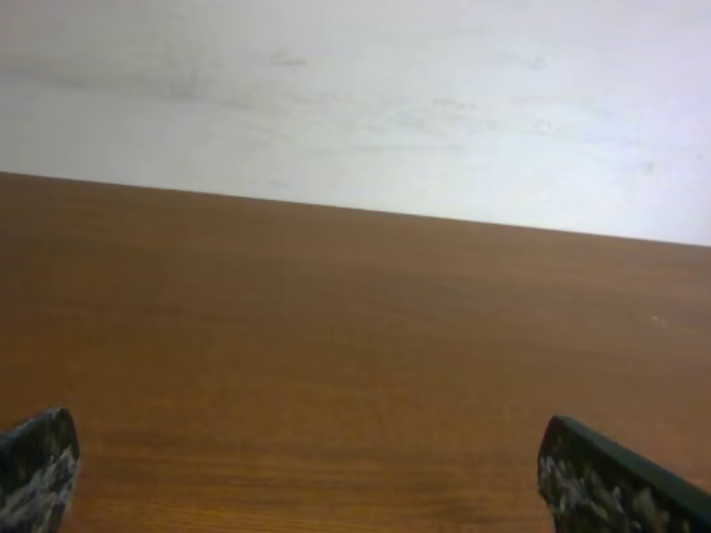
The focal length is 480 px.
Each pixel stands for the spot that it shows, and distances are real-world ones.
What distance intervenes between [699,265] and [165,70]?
0.691 metres

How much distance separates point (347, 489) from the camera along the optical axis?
277 mm

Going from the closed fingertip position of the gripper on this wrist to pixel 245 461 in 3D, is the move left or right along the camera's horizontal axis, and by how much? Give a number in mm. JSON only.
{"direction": "left", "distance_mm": 57}

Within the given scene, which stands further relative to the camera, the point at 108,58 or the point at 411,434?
the point at 108,58

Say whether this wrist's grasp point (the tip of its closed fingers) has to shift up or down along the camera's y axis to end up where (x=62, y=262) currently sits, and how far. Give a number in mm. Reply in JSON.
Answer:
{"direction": "up", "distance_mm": 37}

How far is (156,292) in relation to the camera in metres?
0.414

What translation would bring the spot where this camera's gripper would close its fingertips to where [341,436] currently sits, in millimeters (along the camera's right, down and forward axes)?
(-1, 75, 215)

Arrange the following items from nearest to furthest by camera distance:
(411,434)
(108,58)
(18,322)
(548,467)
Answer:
(548,467) → (411,434) → (18,322) → (108,58)

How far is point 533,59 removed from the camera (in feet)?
1.816

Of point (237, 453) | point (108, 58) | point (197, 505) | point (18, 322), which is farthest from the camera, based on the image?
point (108, 58)

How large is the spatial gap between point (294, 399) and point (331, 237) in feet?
0.840

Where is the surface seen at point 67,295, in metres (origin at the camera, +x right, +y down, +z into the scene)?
(-0.246, 0.025, 0.391)

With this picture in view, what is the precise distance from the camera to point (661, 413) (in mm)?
375

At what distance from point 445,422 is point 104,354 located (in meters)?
0.249

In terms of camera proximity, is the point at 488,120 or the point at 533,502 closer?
the point at 533,502

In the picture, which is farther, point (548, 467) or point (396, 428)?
point (396, 428)

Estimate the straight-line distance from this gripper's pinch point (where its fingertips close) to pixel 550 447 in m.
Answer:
0.046

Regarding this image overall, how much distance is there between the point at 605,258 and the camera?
607 mm

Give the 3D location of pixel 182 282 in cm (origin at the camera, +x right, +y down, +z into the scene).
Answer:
(-16.0, 1.4, 43.4)

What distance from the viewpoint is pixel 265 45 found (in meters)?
0.531

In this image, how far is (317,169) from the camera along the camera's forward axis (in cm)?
60.7

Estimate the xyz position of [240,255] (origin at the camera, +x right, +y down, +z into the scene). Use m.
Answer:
(-0.120, -0.012, 0.492)

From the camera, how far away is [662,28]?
0.544 m

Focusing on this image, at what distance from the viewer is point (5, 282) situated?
0.394 m

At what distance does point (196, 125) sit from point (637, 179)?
55.5 cm

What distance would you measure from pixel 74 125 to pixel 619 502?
0.656 metres

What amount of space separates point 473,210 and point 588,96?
7.20 inches
